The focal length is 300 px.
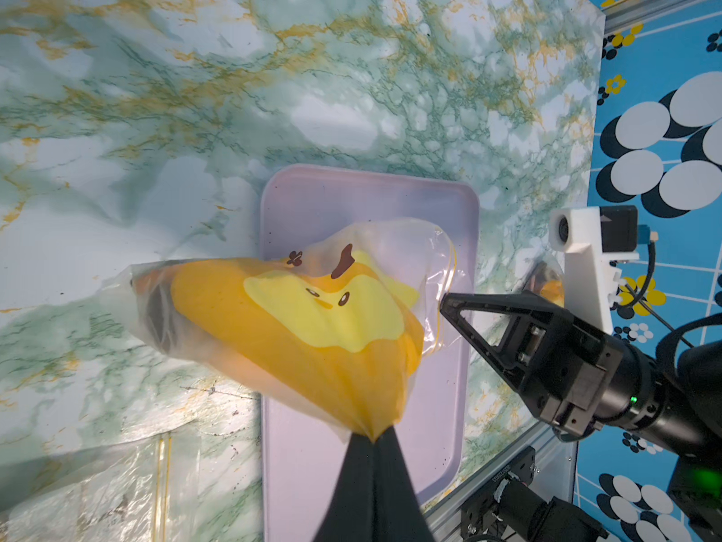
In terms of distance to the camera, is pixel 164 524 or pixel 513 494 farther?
pixel 513 494

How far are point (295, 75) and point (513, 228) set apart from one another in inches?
14.40

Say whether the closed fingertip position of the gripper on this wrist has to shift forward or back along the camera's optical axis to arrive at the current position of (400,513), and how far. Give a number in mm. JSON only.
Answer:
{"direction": "back", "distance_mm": 36}

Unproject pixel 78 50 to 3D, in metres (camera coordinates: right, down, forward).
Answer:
(-0.165, -0.120, 0.174)

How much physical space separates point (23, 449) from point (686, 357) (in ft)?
1.407

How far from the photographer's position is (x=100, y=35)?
17.7 cm

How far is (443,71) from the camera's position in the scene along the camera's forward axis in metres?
0.328

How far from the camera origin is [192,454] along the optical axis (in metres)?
0.245

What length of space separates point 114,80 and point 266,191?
0.108 m

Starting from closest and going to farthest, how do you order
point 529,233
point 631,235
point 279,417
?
1. point 631,235
2. point 279,417
3. point 529,233

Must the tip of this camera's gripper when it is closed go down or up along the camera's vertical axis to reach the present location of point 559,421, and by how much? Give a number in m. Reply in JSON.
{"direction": "down", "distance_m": 0.046}

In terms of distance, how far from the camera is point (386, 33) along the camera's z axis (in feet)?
0.922

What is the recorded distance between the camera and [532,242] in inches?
19.21

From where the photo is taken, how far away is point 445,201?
1.177ft

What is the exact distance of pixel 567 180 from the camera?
0.527 m

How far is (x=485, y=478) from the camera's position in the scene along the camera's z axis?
19.98 inches

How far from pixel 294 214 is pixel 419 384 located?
255 mm

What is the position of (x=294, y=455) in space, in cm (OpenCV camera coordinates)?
(-6.3, 16.4, 30.1)

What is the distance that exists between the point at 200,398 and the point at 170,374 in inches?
1.17

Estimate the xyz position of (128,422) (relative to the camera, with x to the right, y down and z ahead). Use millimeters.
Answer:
(-162, 99, 221)

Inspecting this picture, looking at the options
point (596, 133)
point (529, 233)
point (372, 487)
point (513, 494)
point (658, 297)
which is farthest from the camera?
point (596, 133)

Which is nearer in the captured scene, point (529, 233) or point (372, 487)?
point (372, 487)

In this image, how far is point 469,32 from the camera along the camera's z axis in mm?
340

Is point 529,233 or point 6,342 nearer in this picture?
point 6,342

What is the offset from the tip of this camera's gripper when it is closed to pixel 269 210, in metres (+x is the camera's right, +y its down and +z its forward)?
(-0.076, -0.092, 0.150)

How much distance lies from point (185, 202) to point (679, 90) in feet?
2.578

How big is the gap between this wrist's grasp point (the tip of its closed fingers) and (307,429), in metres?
0.235
